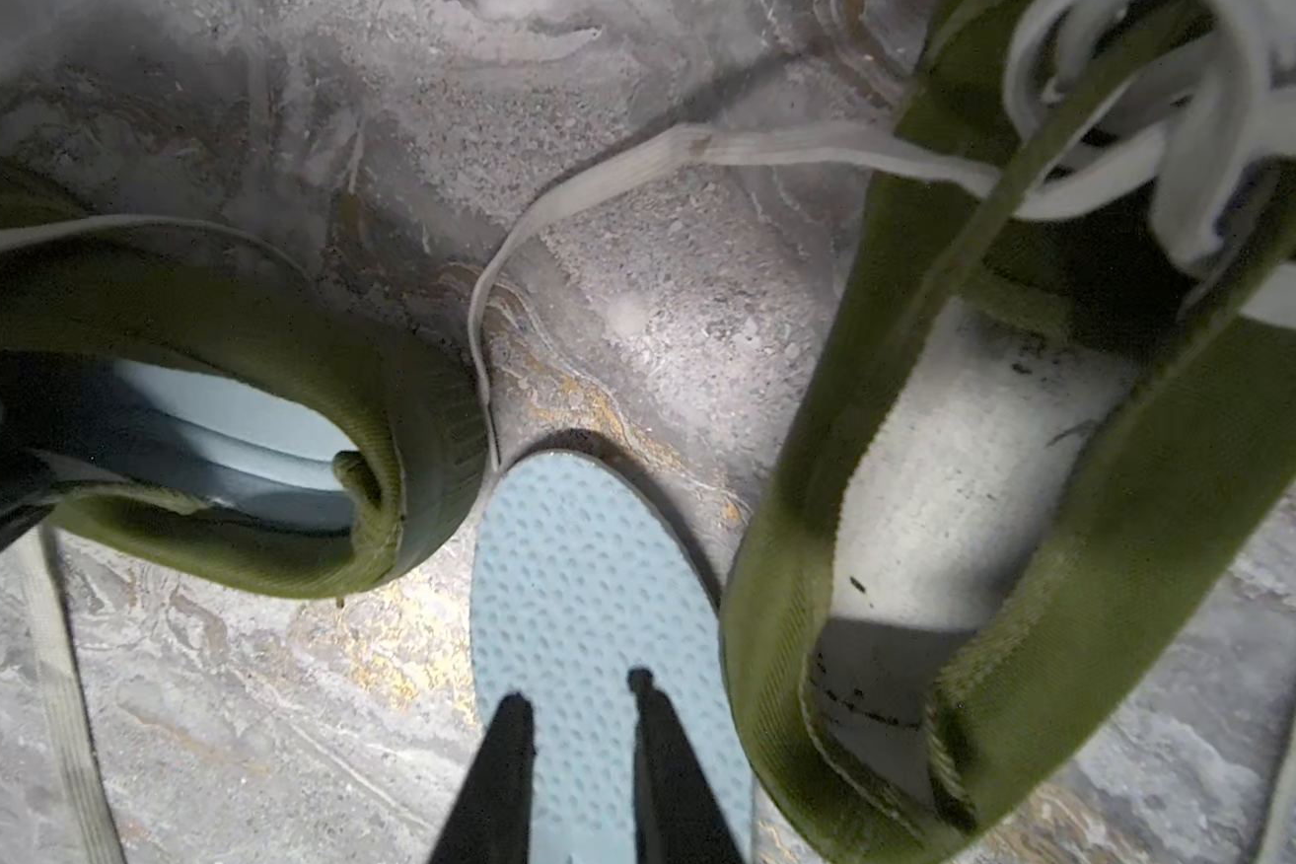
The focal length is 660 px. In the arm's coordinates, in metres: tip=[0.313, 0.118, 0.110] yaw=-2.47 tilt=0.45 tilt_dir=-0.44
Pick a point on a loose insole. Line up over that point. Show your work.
Loose insole: pixel (583, 577)
Where the gripper would land: (662, 527)
Error right in the picture: about -0.024 m
Error up in the picture: about -0.017 m
Picture right, in the arm's axes = (cos(yaw), sin(yaw)) = (cos(-2.47), sin(-2.47)) = (-0.783, -0.622)
Picture up, in the arm's axes = (-sin(yaw), cos(yaw)) = (0.622, -0.783)
Move = error right * picture right + error up * picture up = -0.024 * (-0.783, -0.622) + (-0.017) * (0.622, -0.783) = (0.008, 0.028) m
Goal = tip + move = (0.313, 0.118) + (0.008, 0.028) = (0.321, 0.146) m
Length of the move = sqrt(0.008^2 + 0.028^2) = 0.029 m
Lined up before the move (within 0.02 m)? 0.029 >= 0.02, so no
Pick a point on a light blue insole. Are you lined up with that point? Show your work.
Light blue insole: pixel (245, 432)
Where the gripper would land: (662, 527)
Error right in the picture: about -0.119 m
Error up in the picture: about 0.023 m
Picture right, in the arm's axes = (cos(yaw), sin(yaw)) = (cos(-2.47), sin(-2.47)) = (-0.783, -0.622)
Picture up, in the arm's axes = (-sin(yaw), cos(yaw)) = (0.622, -0.783)
Move = error right * picture right + error up * picture up = -0.119 * (-0.783, -0.622) + 0.023 * (0.622, -0.783) = (0.107, 0.056) m
Goal = tip + move = (0.313, 0.118) + (0.107, 0.056) = (0.420, 0.174) m
Length of the move = sqrt(0.107^2 + 0.056^2) = 0.121 m
Lined up (within 0.02 m)? 0.121 >= 0.02, so no
